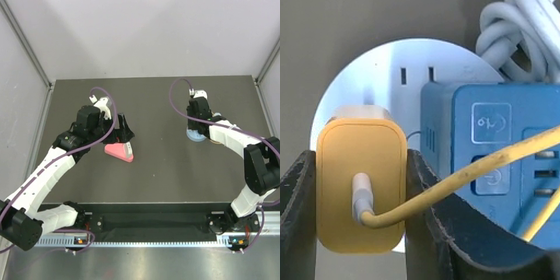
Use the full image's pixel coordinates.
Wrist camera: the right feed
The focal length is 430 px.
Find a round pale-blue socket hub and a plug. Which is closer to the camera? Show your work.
Round pale-blue socket hub: pixel (385, 71), depth: about 19.8 cm
Plug: pixel (359, 187), depth: about 12.3 cm
Compare the depths: 12.3 < 19.8
Closer to the camera: plug
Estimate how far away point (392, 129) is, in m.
0.129
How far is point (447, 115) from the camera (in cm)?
14.8
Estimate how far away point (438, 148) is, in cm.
16.2
